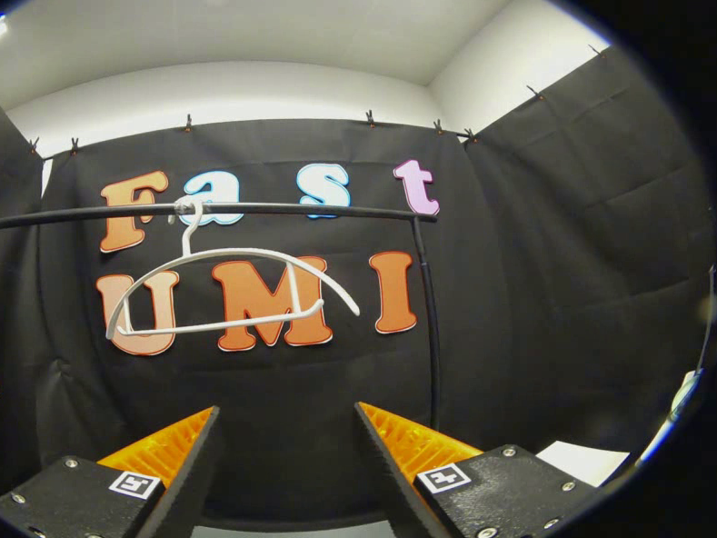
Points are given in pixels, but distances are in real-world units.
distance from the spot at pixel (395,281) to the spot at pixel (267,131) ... 90 cm.
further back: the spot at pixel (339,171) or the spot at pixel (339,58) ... The spot at pixel (339,58).
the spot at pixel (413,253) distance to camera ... 113 cm.
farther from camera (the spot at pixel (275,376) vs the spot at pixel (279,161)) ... The spot at pixel (279,161).
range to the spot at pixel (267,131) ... 110 cm.
